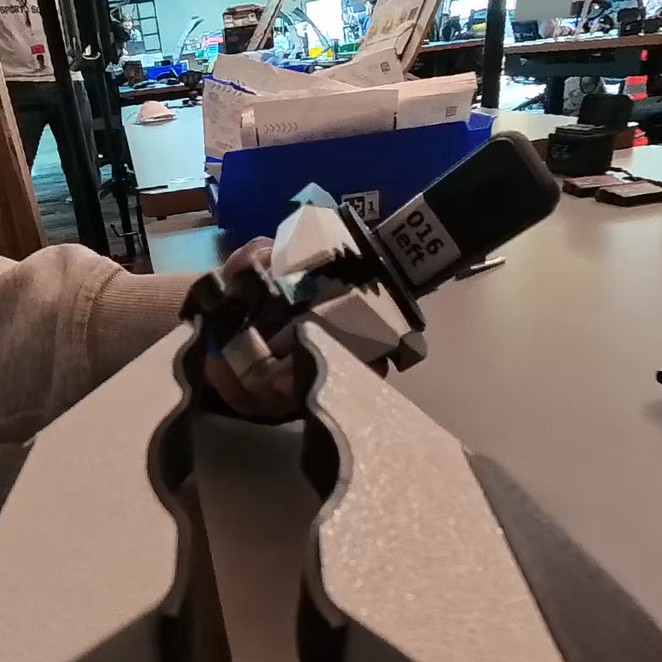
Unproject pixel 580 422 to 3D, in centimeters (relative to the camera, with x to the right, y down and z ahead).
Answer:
(12.7, 5.0, 34.0)

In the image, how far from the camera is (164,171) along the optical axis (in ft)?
3.264

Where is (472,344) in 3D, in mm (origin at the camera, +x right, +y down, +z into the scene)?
(91, 11, 431)

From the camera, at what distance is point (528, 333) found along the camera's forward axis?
0.442 meters

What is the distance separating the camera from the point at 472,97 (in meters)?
0.650

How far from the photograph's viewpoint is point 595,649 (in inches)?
2.68

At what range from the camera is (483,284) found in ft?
1.753

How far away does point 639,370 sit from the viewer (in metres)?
0.387

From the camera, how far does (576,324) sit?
0.453 metres

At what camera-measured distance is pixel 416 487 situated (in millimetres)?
88

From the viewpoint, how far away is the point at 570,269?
551mm
